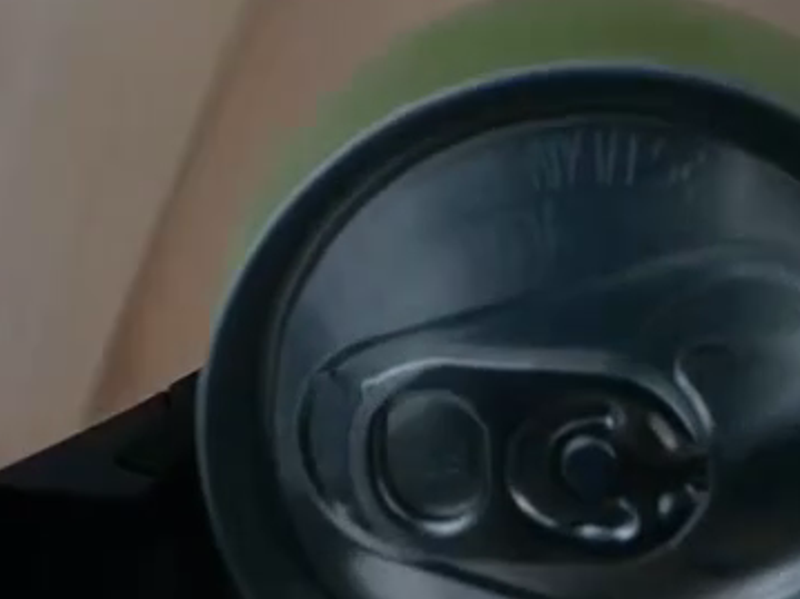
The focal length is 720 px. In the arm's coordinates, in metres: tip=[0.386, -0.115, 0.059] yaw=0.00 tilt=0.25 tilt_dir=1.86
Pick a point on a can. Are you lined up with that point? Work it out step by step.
Can: pixel (607, 375)
Where the gripper would land: (566, 339)
Gap right in the picture ≈ 0.003 m
Gap up in the picture ≈ 0.011 m (as if seen from straight overhead; perspective puts the point's pixel below the landing spot)
Picture right, in the arm's axes = (cos(yaw), sin(yaw)) = (cos(0.00), sin(0.00)) = (1.000, 0.000)
Picture up, in the arm's axes = (-sin(yaw), cos(yaw)) = (0.000, 1.000)
Move = gap right × picture right + gap up × picture up = 0.003 × (1.000, 0.000) + 0.011 × (0.000, 1.000) = (0.003, 0.011) m
Target = tip + move = (0.386, -0.115) + (0.003, 0.011) = (0.389, -0.104) m
Distance to move = √(0.003² + 0.011²) = 0.011 m
Lined up (within 0.02 m)? 0.011 < 0.02, so yes
